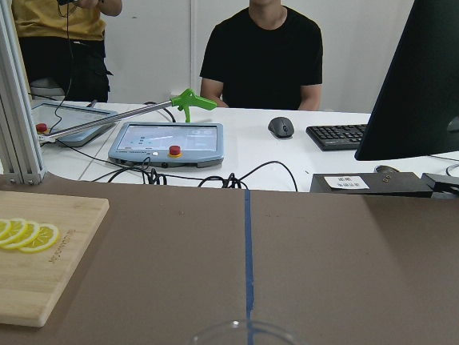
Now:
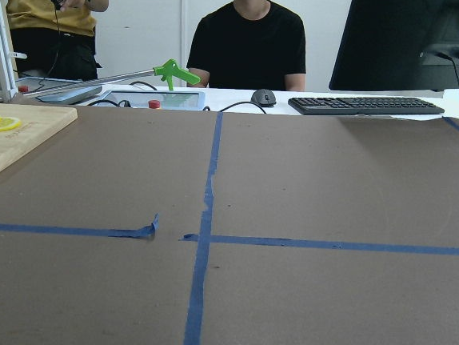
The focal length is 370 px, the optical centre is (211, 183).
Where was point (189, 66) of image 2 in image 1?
[201, 77]
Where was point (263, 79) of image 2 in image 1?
[279, 91]
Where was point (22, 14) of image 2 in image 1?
[31, 22]
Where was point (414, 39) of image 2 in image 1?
[444, 112]
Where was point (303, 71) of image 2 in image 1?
[320, 82]
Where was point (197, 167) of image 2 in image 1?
[234, 296]
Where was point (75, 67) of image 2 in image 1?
[88, 84]
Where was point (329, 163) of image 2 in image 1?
[360, 284]
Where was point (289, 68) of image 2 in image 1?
[306, 80]
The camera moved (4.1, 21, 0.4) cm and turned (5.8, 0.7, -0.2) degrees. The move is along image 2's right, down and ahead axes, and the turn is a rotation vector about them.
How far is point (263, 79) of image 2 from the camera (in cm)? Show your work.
In image 1: (279, 91)
Lens distortion: small
With the camera's turn undone = (279, 91) rotated by (-5.8, -0.7, 0.2) degrees = (273, 130)
Shift in y = 130 − 79 = 51 px
Pixels from centre = 130 − 183 = -53 px
Depth = (focal length × move down − pixels from centre × move ahead) / shift = (370 × 21 − (-53) × 0.4) / 51 = (7770 − (-21.2)) / 51 = 7791.2 / 51 = 152.8 cm
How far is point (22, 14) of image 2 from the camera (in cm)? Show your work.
In image 1: (31, 22)
Lens distortion: small
With the camera's turn undone = (31, 22) rotated by (-5.8, -0.7, 0.2) degrees = (33, 63)
Shift in y = 63 − 14 = 49 px
Pixels from centre = 63 − 183 = -120 px
Depth = (focal length × move down − pixels from centre × move ahead) / shift = (370 × 21 − (-120) × 0.4) / 49 = (7770 − (-48)) / 49 = 7818 / 49 = 159.6 cm
